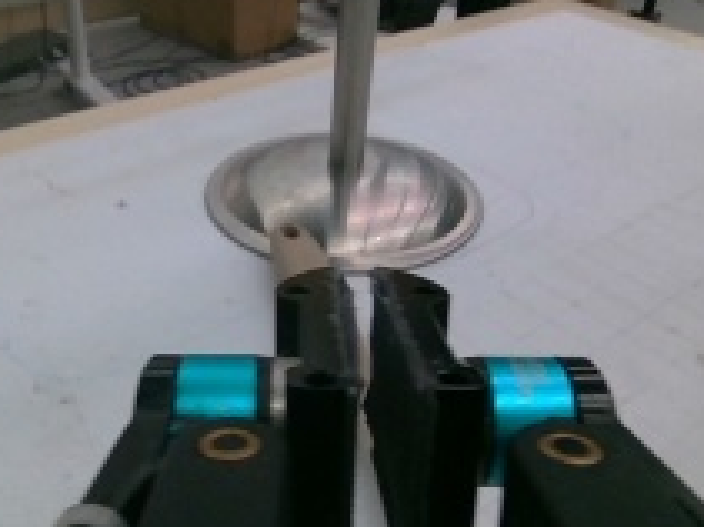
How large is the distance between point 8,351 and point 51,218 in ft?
0.334

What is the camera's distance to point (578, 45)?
2.097ft

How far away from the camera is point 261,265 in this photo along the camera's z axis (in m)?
0.342

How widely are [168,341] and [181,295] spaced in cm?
3.1

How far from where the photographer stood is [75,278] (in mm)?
322

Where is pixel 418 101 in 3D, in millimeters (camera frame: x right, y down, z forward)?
(45, -113, 518)

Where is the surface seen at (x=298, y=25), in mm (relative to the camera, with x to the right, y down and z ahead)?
(-185, -797, 2456)

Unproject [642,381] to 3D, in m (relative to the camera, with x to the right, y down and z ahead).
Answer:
(0.114, 0.047, 0.296)

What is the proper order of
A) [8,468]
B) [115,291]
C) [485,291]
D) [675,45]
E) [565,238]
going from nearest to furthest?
1. [8,468]
2. [115,291]
3. [485,291]
4. [565,238]
5. [675,45]

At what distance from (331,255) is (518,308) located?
0.089 m

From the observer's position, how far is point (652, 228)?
39.6 centimetres

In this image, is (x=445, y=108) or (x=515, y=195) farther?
(x=445, y=108)

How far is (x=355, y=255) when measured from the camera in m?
0.350

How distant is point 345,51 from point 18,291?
189 mm

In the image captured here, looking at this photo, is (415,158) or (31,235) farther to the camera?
(415,158)

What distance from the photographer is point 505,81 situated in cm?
56.1

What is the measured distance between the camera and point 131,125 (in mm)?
457

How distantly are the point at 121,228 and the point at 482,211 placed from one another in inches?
7.40

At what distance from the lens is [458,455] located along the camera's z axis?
7.3cm

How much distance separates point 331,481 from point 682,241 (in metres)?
0.358

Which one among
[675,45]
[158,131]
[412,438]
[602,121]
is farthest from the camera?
[675,45]

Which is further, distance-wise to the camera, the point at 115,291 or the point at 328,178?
the point at 328,178

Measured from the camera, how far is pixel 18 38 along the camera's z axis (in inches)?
90.87
